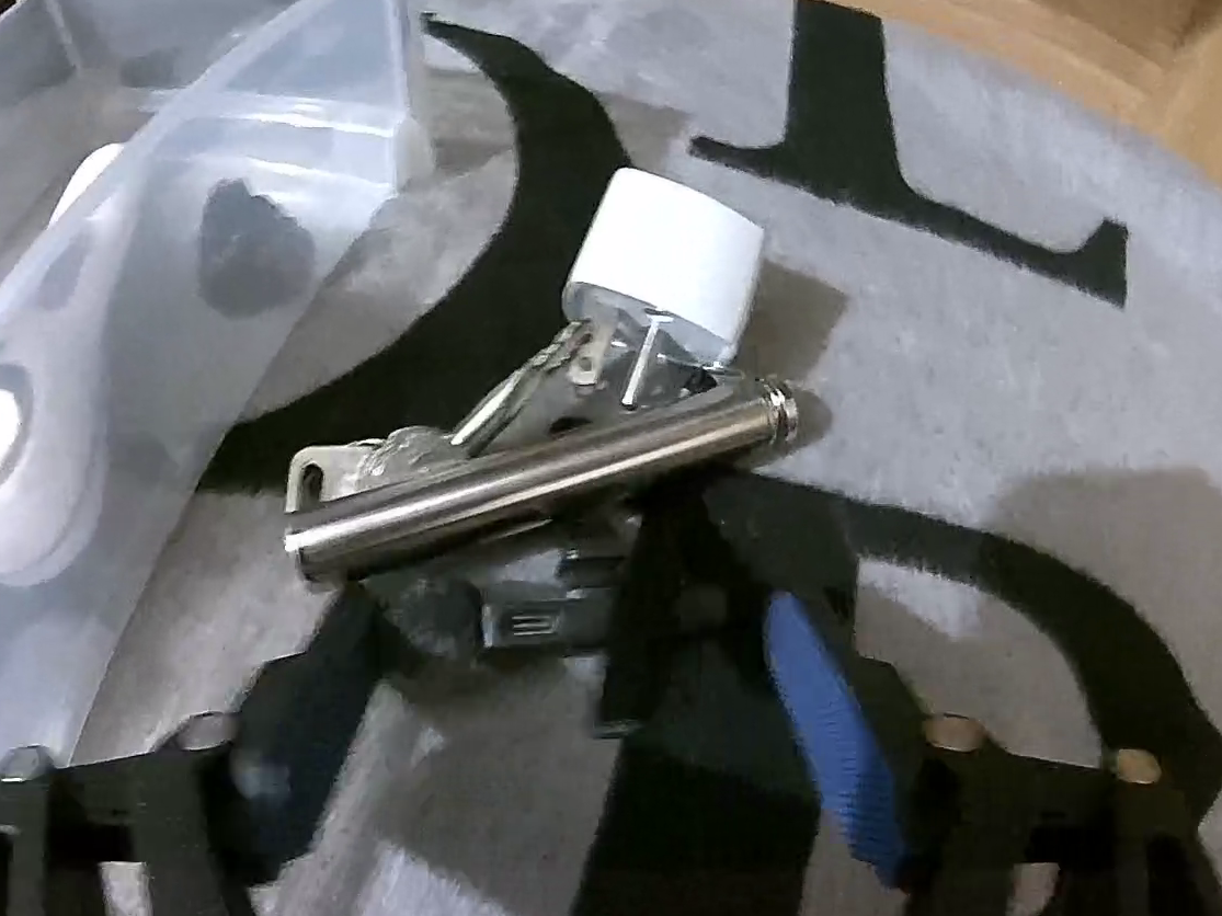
The silver metal cylinder located at column 364, row 533 — how wide is it in reality? Give it in millimetres. No need to be exact. Number only. -> 13
Tell me the distance between the camera and the silver metal cylinder located at column 364, row 533. Give it in millimetres. No need to be exact. Number only. -> 119
